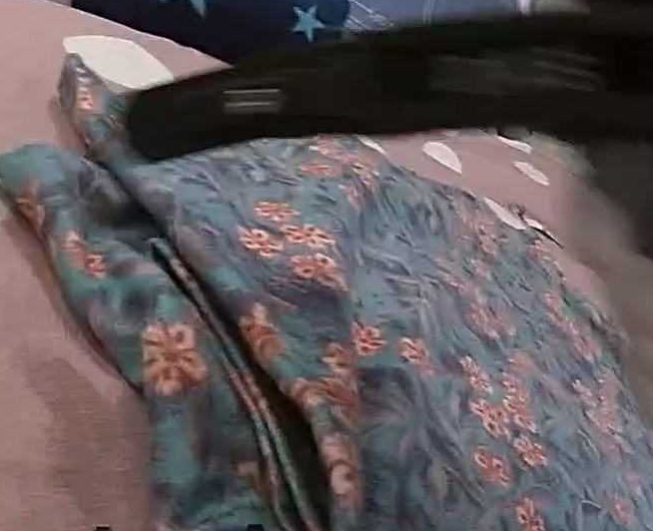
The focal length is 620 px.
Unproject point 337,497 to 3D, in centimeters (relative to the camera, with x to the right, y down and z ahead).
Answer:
(0.3, 4.7, 12.0)

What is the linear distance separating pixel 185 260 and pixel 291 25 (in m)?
0.342

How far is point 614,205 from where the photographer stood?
0.455ft

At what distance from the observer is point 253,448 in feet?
0.423

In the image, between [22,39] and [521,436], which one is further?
[22,39]

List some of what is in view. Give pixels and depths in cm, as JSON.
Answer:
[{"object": "floral garment", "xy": [399, 382], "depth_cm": 19.4}]

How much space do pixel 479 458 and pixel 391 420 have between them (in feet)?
0.137

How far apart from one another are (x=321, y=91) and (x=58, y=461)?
93 millimetres

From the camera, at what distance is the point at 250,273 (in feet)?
0.577

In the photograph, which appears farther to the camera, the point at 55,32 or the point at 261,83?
the point at 55,32

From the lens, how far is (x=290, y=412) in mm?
138

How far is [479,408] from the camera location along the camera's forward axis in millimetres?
223

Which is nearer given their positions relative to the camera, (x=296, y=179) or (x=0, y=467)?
(x=0, y=467)

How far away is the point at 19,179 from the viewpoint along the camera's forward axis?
0.557 feet

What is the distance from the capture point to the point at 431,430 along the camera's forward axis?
0.186 metres

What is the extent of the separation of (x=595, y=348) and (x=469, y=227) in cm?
13.6

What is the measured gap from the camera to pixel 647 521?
257mm

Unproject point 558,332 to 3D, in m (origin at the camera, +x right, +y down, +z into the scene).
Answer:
(0.158, 0.038, 0.396)
